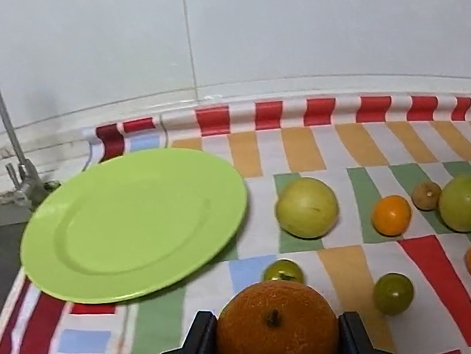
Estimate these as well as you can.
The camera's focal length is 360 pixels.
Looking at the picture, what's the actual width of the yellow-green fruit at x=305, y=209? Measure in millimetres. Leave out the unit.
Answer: 49
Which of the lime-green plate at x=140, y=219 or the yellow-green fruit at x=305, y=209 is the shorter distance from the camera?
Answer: yellow-green fruit
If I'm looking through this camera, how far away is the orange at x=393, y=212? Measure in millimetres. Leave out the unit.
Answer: 285
